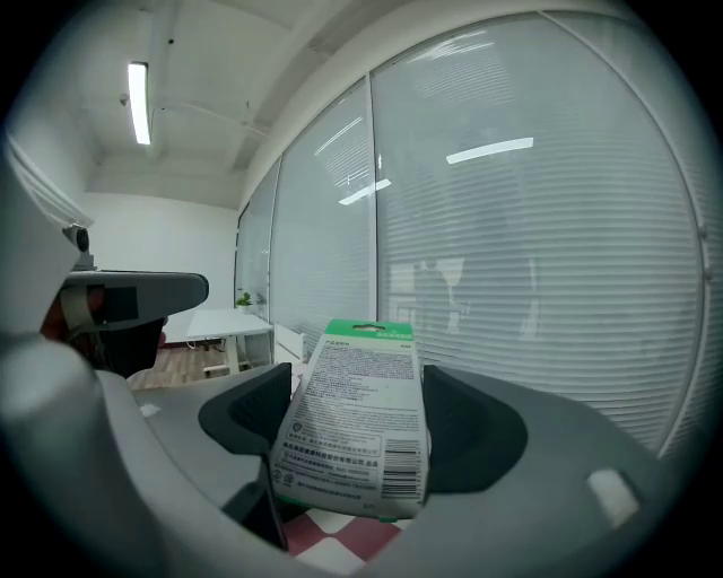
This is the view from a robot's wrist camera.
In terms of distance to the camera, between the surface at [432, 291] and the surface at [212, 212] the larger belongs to the surface at [212, 212].
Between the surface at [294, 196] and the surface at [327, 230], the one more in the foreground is the surface at [327, 230].
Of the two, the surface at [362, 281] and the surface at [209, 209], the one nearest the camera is the surface at [362, 281].
